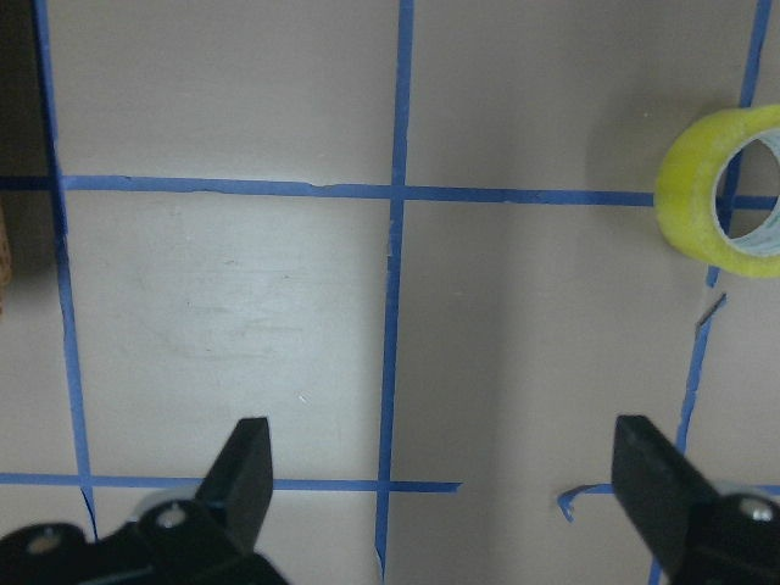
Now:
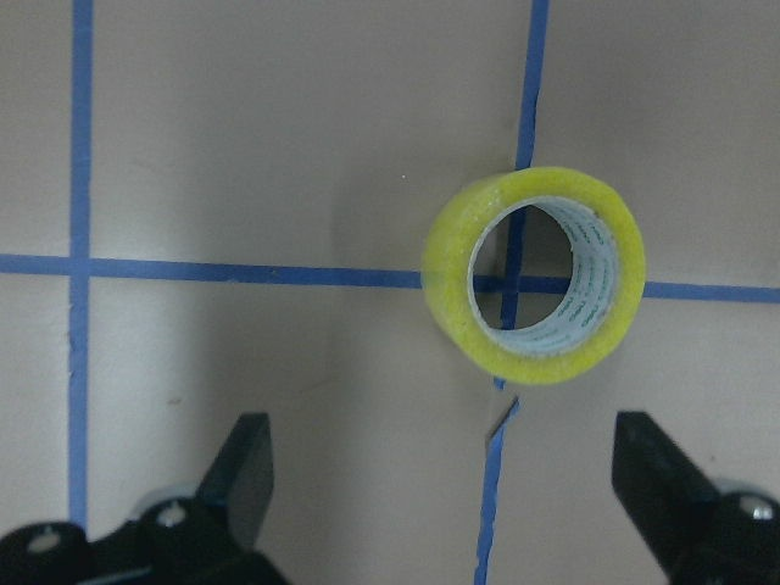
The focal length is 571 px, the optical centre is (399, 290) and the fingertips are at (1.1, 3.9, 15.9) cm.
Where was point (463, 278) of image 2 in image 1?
[708, 195]
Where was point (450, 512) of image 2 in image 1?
[661, 381]
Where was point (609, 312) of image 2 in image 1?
out of view
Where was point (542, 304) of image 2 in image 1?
[754, 218]
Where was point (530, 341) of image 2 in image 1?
[750, 246]
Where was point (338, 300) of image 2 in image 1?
[586, 216]
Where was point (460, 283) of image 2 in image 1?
[706, 198]
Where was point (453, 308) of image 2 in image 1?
[699, 218]
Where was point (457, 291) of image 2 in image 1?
[703, 205]
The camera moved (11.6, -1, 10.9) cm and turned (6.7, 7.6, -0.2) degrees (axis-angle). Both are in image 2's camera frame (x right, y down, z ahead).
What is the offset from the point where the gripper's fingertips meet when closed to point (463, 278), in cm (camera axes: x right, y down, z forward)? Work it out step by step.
In image 1: (708, 195)
Lens distortion: small
Without the rotation = (708, 195) rotated by (-6.7, -7.6, 0.2) degrees = (613, 267)
Parallax in x = 613 - 463 = 150 px
Pixels from centre = 613 - 399 = 214 px
Depth = (focal length * move right - pixels from centre * move ahead) / parallax = (571 * 11.6 - 214 * 10.9) / 150 = (6623.6 - 2332.6) / 150 = 4291 / 150 = 28.6 cm
Right of the camera = (x - centre x) * depth / focal length = (463 - 399) * 28.6 / 571 = 3.2 cm
Down from the camera = (y - centre y) * depth / focal length = (278 - 290) * 28.6 / 571 = -0.6 cm
From the fingertips = (right, down, depth) - fingertips = (3.2, -0.6, 28.6) - (1.1, 3.9, 15.9) = (2.1, -4.5, 12.7) cm
Would the fingertips close on that exact spot? no
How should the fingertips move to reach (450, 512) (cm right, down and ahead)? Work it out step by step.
In image 1: (661, 381)
Lens distortion: small
Without the rotation = (661, 381) rotated by (-6.7, -7.6, 0.2) degrees = (579, 446)
Parallax in x = 579 - 450 = 129 px
Pixels from centre = 579 - 399 = 180 px
Depth = (focal length * move right - pixels from centre * move ahead) / parallax = (571 * 11.6 - 180 * 10.9) / 129 = (6623.6 - 1962) / 129 = 4661.6 / 129 = 36.1 cm
Right of the camera = (x - centre x) * depth / focal length = (450 - 399) * 36.1 / 571 = 3.2 cm
Down from the camera = (y - centre y) * depth / focal length = (512 - 290) * 36.1 / 571 = 14.0 cm
From the fingertips = (right, down, depth) - fingertips = (3.2, 14.0, 36.1) - (1.1, 3.9, 15.9) = (2.1, 10.1, 20.2) cm
Would the fingertips close on that exact spot? no
